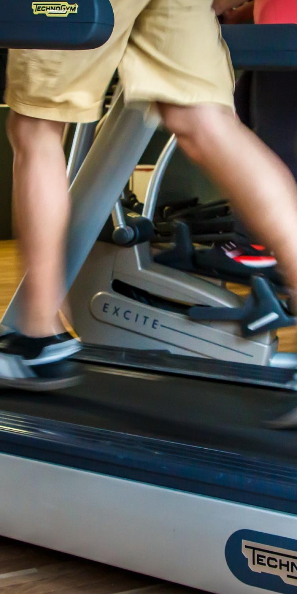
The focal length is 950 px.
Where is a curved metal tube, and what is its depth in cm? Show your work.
Pixel: (158, 178)
Edge pixels: (145, 216), (173, 134)
Size in the image = √((173 − 145)² + (216 − 134)²) = 87 px
True size ≈ 21.7 cm
Distance from the camera = focal length × true size / size in the image = 950 × 21.7 / 87 = 237.0 cm
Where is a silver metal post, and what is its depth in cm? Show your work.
Pixel: (80, 148)
Edge pixels: (69, 184), (92, 122)
Size in the image = √((92 − 69)² + (184 − 122)²) = 66 px
True size ≈ 14.7 cm
Distance from the camera = focal length × true size / size in the image = 950 × 14.7 / 66 = 211.6 cm
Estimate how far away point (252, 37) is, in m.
1.45
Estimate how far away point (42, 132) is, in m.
1.44
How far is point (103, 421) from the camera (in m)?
1.40
